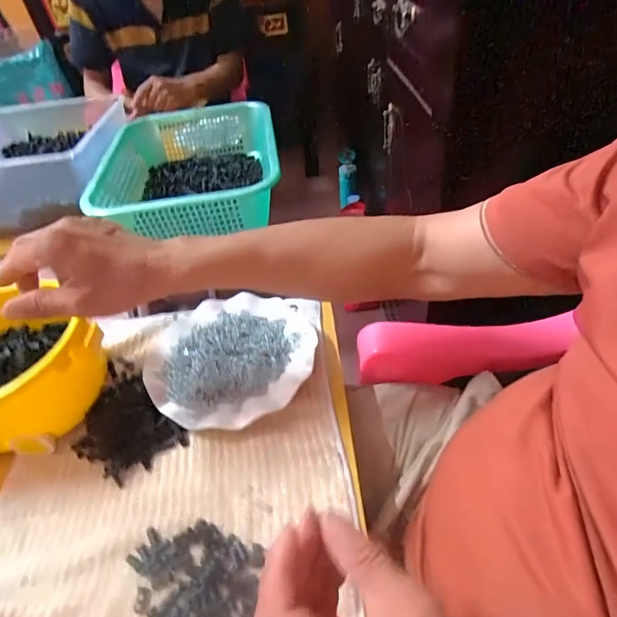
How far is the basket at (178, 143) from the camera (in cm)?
75.8
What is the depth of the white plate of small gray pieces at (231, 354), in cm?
47.7
